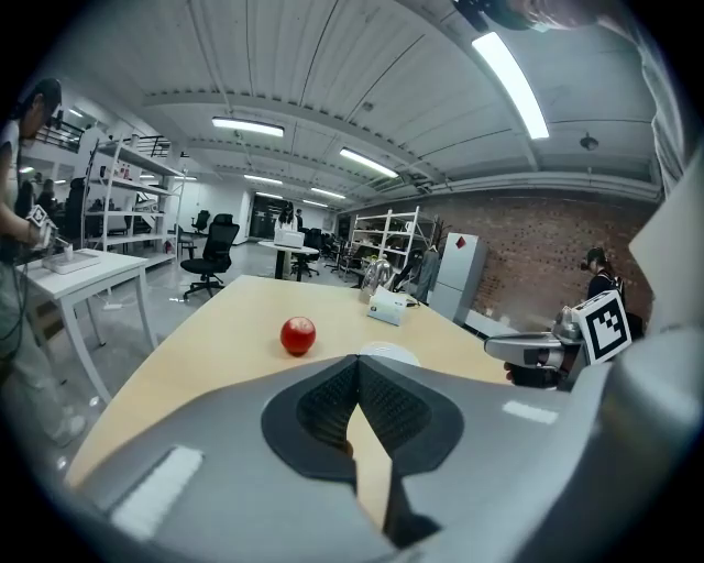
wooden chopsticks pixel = No wooden chopsticks in view.
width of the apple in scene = 0.074 m.
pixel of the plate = column 393, row 353
